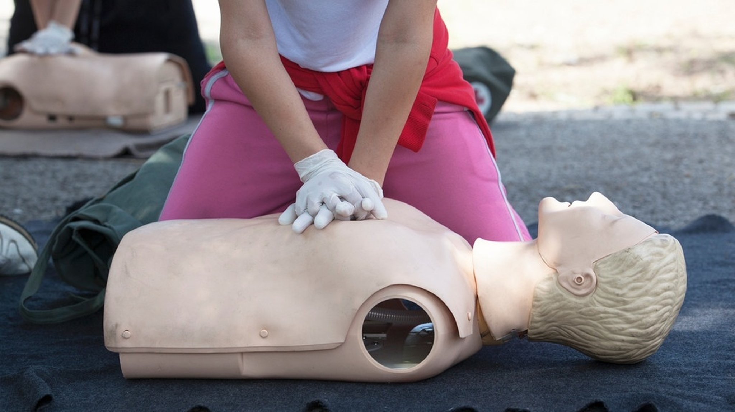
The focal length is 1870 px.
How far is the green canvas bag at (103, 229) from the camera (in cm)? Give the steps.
Opposite edges: (177, 138), (60, 322)
Physical size ≈ 33.9 cm
Size in the image = √((177 − 60)² + (322 − 138)²) = 218 px
Distance = focal length × physical size ÷ size in the image = 1870 × 33.9 ÷ 218 = 290.8 cm
